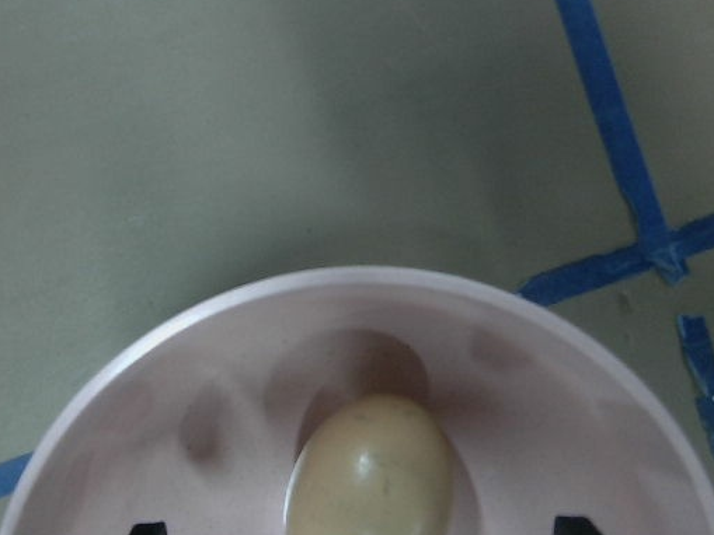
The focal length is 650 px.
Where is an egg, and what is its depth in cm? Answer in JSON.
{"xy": [368, 493], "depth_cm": 16.1}
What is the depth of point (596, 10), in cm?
19.1
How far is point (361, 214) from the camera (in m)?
0.194
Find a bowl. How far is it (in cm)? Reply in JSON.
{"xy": [184, 436], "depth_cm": 18.2}
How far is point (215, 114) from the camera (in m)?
0.192
